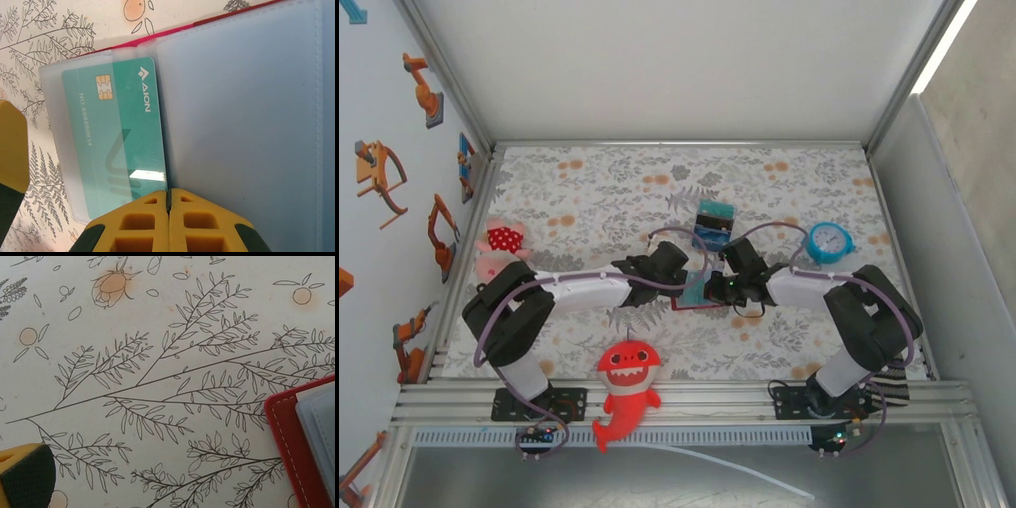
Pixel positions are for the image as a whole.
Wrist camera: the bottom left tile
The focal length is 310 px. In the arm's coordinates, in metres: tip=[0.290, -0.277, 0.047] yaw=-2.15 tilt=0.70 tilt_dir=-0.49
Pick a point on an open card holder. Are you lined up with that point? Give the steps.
Open card holder: pixel (285, 428)
Spot straight below the gripper: (208, 447)
Error right in the image ≈ 0.032 m
Error up in the image ≈ 0.008 m
Image right, in the arm's axes = (cos(yaw), sin(yaw)) = (cos(-2.15), sin(-2.15)) = (-0.547, -0.837)
Image up, in the arm's axes = (-sin(yaw), cos(yaw)) = (0.837, -0.547)
Move = error right × image right + error up × image up = 0.032 × (-0.547, -0.837) + 0.008 × (0.837, -0.547) = (-0.011, -0.031) m
New position = tip + move = (0.290, -0.277) + (-0.011, -0.031) = (0.279, -0.308) m
Distance to move = √((-0.011)² + (-0.031)²) = 0.033 m
Lined up (within 0.02 m)? 0.033 ≥ 0.02, so no
